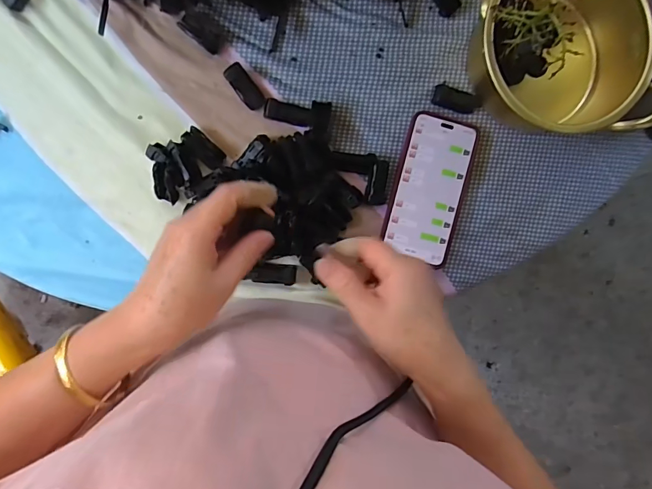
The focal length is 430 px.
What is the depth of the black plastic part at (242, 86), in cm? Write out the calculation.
Edges: (228, 66), (261, 108)
Actual span across the line of sight: about 5.4 cm
Span in the image = sqrt((261 - 228)^2 + (108 - 66)^2) = 53 px
Depth = focal length * actual span / span in the image = 430 * 5.4 / 53 = 43.8 cm
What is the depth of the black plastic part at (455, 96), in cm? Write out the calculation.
Edges: (433, 90), (480, 106)
Actual span across the line of sight: about 5.4 cm
Span in the image = sqrt((480 - 433)^2 + (106 - 90)^2) = 50 px
Depth = focal length * actual span / span in the image = 430 * 5.4 / 50 = 46.4 cm
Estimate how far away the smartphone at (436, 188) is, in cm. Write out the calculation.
Edges: (448, 119), (410, 256)
Actual span across the line of sight: about 15.2 cm
Span in the image = sqrt((448 - 410)^2 + (256 - 119)^2) = 142 px
Depth = focal length * actual span / span in the image = 430 * 15.2 / 142 = 46.0 cm
